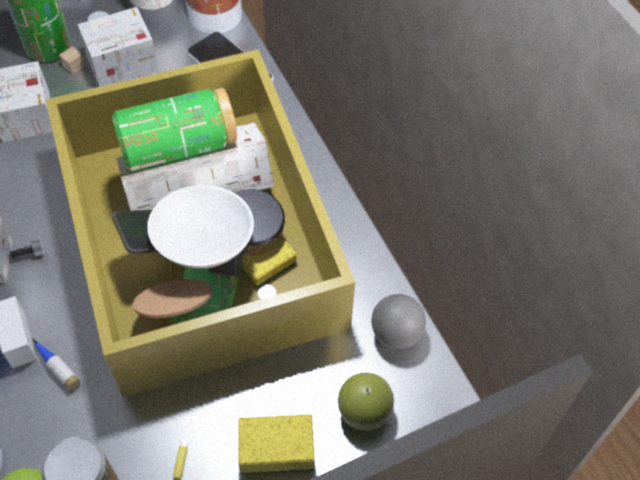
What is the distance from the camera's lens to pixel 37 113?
1.27 metres

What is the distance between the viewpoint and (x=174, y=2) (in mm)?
1422

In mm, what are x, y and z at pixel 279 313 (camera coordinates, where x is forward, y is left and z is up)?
(1044, 48, -87)

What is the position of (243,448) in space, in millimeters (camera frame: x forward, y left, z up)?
(1017, 88, -240)

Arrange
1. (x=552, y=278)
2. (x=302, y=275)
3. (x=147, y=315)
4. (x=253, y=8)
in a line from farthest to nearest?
(x=253, y=8) > (x=552, y=278) > (x=302, y=275) > (x=147, y=315)

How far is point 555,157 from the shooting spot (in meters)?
1.22

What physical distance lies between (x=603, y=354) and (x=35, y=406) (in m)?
0.80

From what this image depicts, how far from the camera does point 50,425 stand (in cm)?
106.9

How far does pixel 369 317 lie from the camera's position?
1.15 metres

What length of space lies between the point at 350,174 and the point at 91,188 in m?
0.95

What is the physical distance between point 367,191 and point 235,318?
1.06m

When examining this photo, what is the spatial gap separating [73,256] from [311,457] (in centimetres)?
43.8

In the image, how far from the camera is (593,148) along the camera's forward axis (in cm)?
112.6

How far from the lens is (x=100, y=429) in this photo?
1.07m

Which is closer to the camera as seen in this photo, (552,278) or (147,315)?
(147,315)

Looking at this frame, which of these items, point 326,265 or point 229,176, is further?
point 229,176

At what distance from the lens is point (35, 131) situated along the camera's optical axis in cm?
130.4
